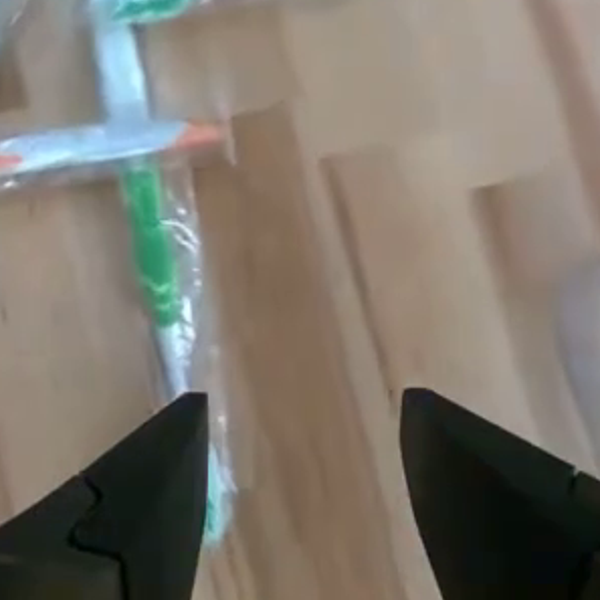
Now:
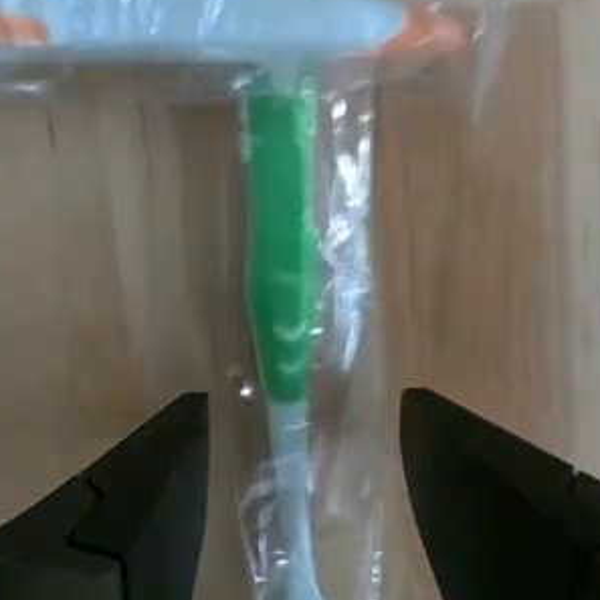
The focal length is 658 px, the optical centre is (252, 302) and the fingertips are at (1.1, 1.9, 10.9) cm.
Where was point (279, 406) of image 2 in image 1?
[162, 329]
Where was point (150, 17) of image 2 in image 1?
[69, 147]
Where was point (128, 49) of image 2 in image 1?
[61, 162]
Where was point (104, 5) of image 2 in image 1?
[46, 144]
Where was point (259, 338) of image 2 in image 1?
[145, 294]
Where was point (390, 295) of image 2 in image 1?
[219, 270]
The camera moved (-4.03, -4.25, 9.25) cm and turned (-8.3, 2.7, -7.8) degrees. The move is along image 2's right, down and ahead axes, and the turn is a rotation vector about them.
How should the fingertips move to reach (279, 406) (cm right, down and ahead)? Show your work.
In image 1: (162, 329)
Lens distortion: small
Without the rotation = (162, 329) rotated by (8.3, -2.7, 7.8) degrees = (133, 219)
Parallax in y = 219 − 406 = -187 px
Pixels from centre = 219 − 302 = -83 px
Depth = (focal length × move down − pixels from centre × move ahead) / parallax = (658 × (-4.25) − (-83) × 9.25) / (-187) = (-2796.5 − (-767.75)) / (-187) = -2028.75 / (-187) = 10.8 cm
Right of the camera = (x − centre x) × depth / focal length = (279 − 252) × 10.8 / 658 = 0.4 cm
Down from the camera = (y − centre y) × depth / focal length = (406 − 302) × 10.8 / 658 = 1.7 cm
From the fingertips = (right, down, depth) − fingertips = (0.4, 1.7, 10.8) − (1.1, 1.9, 10.9) = (-0.7, -0.2, -0.1) cm
If I closed now, would that point be between the fingertips? yes
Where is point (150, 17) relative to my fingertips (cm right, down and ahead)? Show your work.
In image 1: (69, 147)
Lens distortion: small
Without the rotation = (69, 147) rotated by (8.3, -2.7, 7.8) degrees = (56, 12)
Parallax in x = 56 − 150 = -94 px
Pixels from centre = 56 − 252 = -196 px
Depth = (focal length × move right − pixels from centre × move ahead) / parallax = (658 × (-4.03) − (-196) × 9.25) / (-94) = (-2651.74 − (-1813)) / (-94) = -838.74 / (-94) = 8.9 cm
Right of the camera = (x − centre x) × depth / focal length = (150 − 252) × 8.9 / 658 = -1.4 cm
Down from the camera = (y − centre y) × depth / focal length = (17 − 302) × 8.9 / 658 = -3.9 cm
From the fingertips = (right, down, depth) − fingertips = (-1.4, -3.9, 8.9) − (1.1, 1.9, 10.9) = (-2.5, -5.8, -2.0) cm
If I closed now, would that point be between the fingertips? no
